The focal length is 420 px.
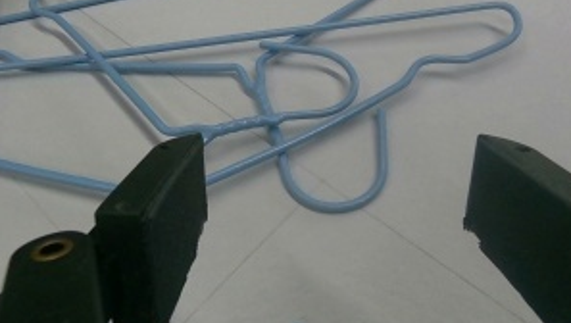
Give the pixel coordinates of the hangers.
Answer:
(210,56)

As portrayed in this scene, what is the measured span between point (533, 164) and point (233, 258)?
0.392 feet

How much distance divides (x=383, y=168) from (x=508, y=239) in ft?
0.34

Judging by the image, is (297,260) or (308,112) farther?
(308,112)

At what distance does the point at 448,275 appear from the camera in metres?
0.16

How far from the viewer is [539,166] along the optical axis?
0.08 meters

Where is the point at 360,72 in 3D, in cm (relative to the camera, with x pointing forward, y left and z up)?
(22.8, -4.2, 5.0)

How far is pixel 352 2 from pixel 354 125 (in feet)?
0.32

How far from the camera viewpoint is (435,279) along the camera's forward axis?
16.3cm

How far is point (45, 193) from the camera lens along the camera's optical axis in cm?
19.2

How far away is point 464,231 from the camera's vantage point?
0.569 feet

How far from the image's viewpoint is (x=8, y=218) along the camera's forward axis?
186 millimetres

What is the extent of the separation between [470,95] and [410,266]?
10.3 centimetres

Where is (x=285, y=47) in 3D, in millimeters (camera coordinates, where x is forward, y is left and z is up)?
(237, 0, 66)

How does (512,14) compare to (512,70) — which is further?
(512,14)

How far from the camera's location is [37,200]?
0.623ft

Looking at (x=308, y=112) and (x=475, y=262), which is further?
(x=308, y=112)

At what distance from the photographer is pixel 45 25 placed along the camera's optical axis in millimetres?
262
